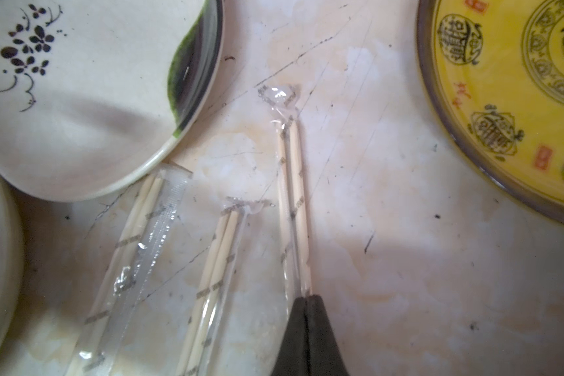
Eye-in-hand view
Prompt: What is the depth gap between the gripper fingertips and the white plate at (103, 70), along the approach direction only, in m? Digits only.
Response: 0.086

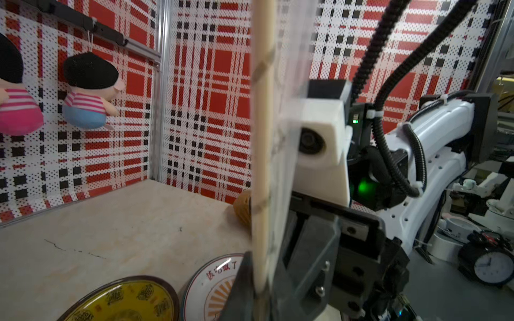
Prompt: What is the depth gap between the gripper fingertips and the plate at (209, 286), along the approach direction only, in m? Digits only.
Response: 0.132

